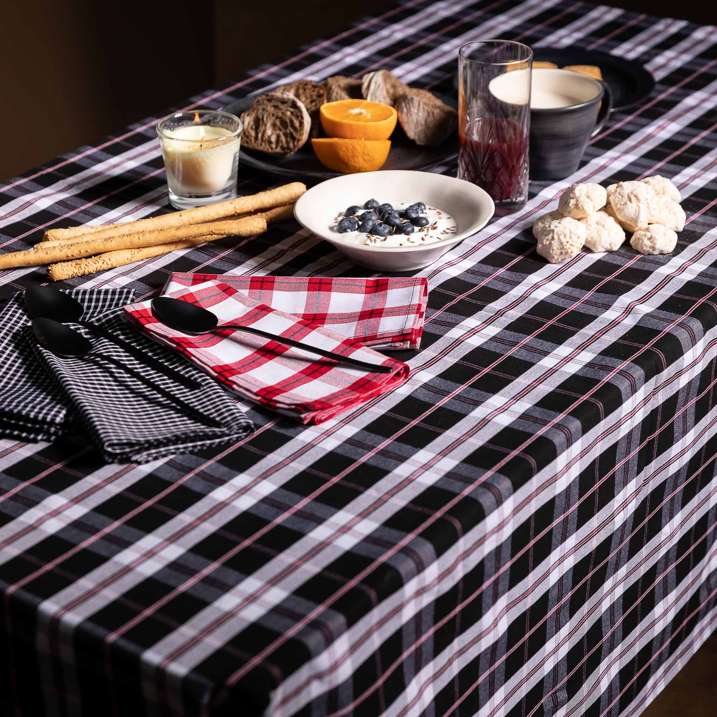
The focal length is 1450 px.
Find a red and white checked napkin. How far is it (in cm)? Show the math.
Pixel: (282, 363)
Edge pixels: (127, 315), (406, 367)
Size in pixels = √((406 - 127)² + (367 - 315)²) = 284 px
Actual size ≈ 21.2 cm
Depth = focal length × actual size / size in pixels = 1450 × 21.2 / 284 = 108.2 cm
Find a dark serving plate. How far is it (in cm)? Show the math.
Pixel: (316, 170)
Edge pixels: (239, 153), (456, 153)
Size in pixels = 456 - 239 = 217 px
Actual size ≈ 20.4 cm
Depth = focal length × actual size / size in pixels = 1450 × 20.4 / 217 = 136.3 cm
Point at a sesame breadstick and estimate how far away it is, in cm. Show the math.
Pixel: (199, 214)
Edge pixels: (47, 239), (305, 190)
Size in pixels = √((305 - 47)² + (239 - 190)²) = 263 px
Actual size ≈ 22.7 cm
Depth = focal length × actual size / size in pixels = 1450 × 22.7 / 263 = 125.2 cm
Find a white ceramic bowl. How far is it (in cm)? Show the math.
Pixel: (394, 193)
Edge pixels: (294, 214), (493, 210)
Size in pixels = √((493 - 294)² + (214 - 210)²) = 199 px
Actual size ≈ 17.1 cm
Depth = focal length × actual size / size in pixels = 1450 × 17.1 / 199 = 124.6 cm
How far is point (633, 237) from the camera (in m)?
1.232
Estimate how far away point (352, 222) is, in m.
1.208
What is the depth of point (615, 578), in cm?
114.2
